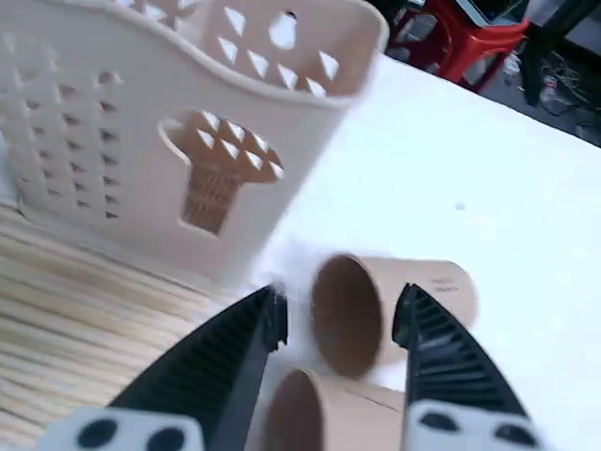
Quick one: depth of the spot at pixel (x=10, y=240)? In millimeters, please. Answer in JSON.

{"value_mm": 237}

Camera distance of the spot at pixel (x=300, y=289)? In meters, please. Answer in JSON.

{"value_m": 0.281}

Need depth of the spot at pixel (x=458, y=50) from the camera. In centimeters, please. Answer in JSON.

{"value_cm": 122.3}

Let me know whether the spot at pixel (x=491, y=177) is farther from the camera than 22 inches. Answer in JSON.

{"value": false}

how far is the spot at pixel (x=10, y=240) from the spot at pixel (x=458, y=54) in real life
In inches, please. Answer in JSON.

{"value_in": 49.7}

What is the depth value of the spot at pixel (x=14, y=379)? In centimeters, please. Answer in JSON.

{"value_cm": 20.9}

